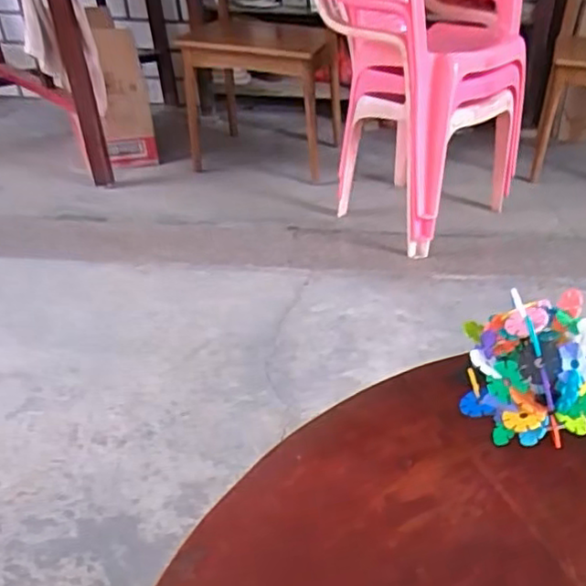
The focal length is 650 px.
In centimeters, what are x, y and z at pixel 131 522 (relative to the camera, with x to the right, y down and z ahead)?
(-27.2, 39.5, 110.9)

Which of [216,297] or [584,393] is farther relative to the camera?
[216,297]

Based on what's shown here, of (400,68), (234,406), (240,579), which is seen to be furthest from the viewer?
(400,68)

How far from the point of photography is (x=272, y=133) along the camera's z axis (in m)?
2.500

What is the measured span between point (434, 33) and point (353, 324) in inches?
35.65

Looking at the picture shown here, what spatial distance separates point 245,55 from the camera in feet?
6.734

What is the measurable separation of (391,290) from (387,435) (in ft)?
3.844

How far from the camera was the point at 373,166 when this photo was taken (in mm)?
2281

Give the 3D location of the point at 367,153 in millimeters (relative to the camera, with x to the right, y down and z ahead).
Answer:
(269, -465, 2325)

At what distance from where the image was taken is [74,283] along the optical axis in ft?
5.693

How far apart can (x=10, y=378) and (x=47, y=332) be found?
17.6 centimetres

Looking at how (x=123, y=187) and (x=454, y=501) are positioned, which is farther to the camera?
(x=123, y=187)

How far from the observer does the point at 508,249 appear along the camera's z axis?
5.945 ft

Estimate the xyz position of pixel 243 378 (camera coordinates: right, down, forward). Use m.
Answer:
(-0.100, 0.189, 1.415)

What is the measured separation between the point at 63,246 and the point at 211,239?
1.247 feet

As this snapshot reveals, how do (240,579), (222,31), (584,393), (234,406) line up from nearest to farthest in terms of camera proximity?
(240,579) → (584,393) → (234,406) → (222,31)

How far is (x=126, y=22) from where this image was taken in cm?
256.1

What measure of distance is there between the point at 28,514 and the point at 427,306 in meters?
0.973

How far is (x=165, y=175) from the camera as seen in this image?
7.303 feet

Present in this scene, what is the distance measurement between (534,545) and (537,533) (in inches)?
0.44

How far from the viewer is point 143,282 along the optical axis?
5.701 feet

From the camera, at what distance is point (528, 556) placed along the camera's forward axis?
0.407 meters

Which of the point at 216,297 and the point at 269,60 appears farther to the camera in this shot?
the point at 269,60
